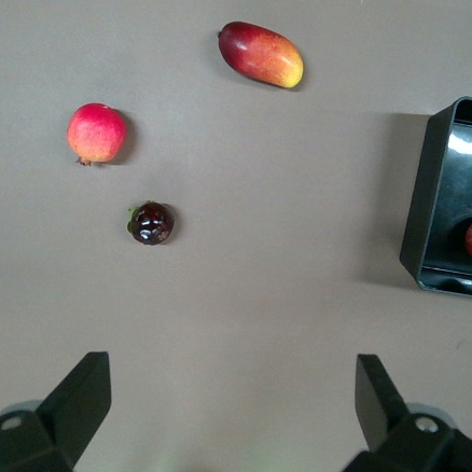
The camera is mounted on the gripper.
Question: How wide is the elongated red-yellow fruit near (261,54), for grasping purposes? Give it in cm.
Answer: 6.3 centimeters

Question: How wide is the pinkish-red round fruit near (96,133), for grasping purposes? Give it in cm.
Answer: 7.4 centimeters

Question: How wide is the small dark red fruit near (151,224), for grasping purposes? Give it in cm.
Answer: 6.0 centimeters

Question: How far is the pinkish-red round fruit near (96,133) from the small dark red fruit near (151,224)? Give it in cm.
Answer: 14.0 centimeters

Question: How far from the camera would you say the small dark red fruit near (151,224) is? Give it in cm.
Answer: 57.5 centimeters

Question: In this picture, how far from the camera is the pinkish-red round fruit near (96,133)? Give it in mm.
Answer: 542 millimeters

